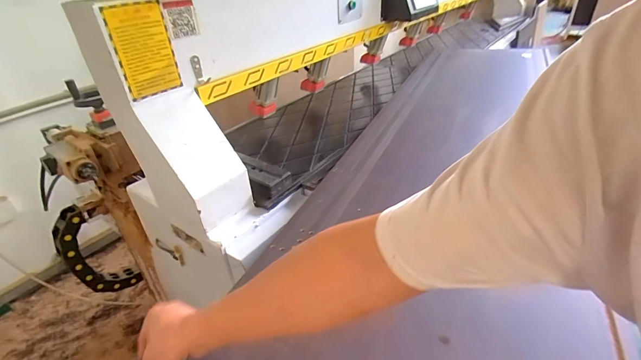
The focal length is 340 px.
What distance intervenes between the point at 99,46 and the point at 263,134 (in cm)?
64.4

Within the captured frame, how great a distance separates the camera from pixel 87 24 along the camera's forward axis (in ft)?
2.069

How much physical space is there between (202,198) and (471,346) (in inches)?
22.33

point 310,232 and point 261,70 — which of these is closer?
point 310,232

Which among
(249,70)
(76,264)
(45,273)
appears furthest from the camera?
(45,273)

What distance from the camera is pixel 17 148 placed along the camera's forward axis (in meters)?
1.467

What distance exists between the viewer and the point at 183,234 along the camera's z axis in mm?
863

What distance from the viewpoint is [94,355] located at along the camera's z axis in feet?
4.771

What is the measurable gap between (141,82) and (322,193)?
0.458 metres

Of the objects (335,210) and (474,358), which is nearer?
(474,358)

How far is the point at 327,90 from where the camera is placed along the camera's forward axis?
4.954 ft

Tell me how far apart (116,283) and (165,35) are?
1135 millimetres

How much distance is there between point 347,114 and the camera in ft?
4.350

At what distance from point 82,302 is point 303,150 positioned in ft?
4.738

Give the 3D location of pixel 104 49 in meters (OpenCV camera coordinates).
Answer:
(-0.410, -0.247, 0.639)

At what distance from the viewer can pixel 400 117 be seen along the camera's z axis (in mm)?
1164

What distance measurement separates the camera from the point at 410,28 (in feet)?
6.070

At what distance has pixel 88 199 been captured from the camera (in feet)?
4.055

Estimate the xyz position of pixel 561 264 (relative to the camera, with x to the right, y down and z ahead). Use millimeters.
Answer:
(166, 58, 233)

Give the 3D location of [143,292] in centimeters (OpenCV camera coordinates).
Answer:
(-88.6, 56.3, 168.6)

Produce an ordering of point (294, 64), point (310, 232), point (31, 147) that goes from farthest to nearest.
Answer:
point (31, 147) > point (294, 64) > point (310, 232)

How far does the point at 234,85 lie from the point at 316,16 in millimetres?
406

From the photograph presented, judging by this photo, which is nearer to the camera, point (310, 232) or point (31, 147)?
point (310, 232)
